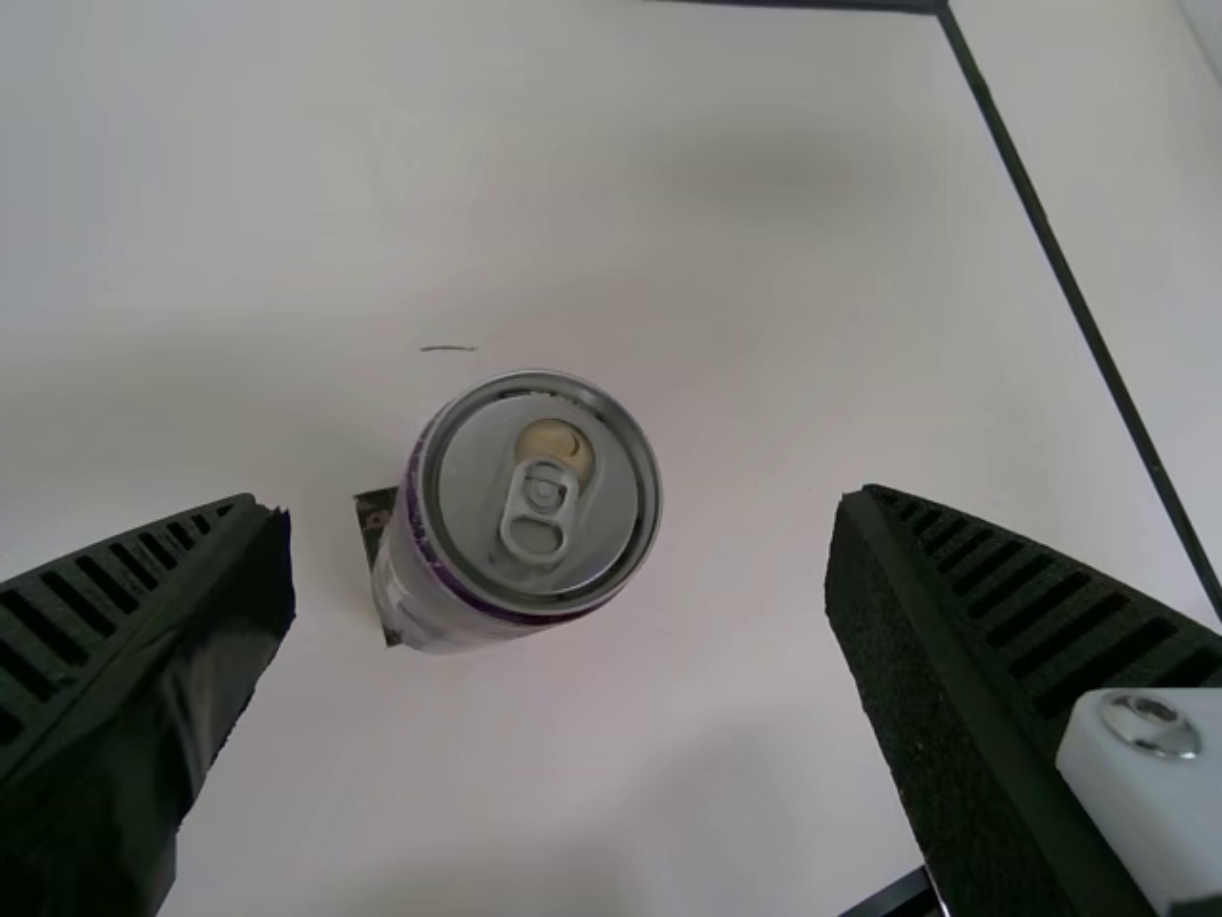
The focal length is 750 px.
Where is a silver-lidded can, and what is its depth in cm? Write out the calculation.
Position in the image: (527, 505)
Endpoints: (470, 390), (546, 626)
Size in pixels = √((546 − 470)² + (626 − 390)²) = 248 px
Physical size ≈ 5.3 cm
Depth = focal length × physical size ÷ size in pixels = 750 × 5.3 ÷ 248 = 16.0 cm
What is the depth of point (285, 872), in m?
0.251
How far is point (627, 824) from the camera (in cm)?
29.3
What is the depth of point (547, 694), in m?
0.297
